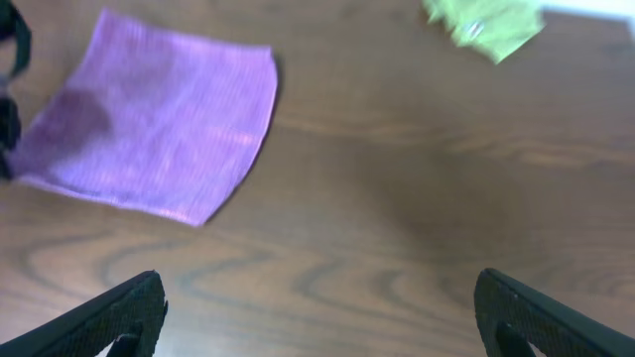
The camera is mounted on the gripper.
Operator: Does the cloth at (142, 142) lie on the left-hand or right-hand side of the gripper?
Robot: Left.
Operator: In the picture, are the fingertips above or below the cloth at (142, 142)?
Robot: Below.
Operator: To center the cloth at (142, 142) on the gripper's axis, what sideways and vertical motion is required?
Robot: Left: 9.4 in, then down: 2.7 in.
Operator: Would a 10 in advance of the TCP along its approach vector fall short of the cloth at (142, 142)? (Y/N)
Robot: Y.
